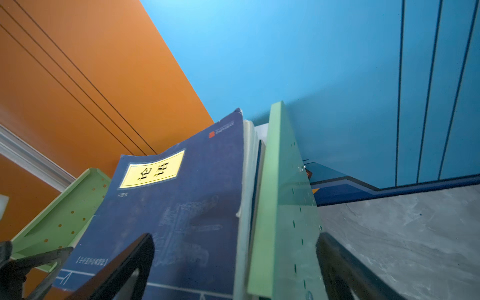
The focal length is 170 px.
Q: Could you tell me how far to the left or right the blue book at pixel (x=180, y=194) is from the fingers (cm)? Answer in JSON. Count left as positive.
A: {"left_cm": 4.3}
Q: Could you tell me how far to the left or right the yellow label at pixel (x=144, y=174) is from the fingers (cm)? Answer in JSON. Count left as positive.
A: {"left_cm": 10.2}
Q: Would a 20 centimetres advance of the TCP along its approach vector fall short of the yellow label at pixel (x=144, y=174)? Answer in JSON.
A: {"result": false}
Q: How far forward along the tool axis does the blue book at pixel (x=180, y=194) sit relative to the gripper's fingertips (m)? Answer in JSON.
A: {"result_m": 0.047}
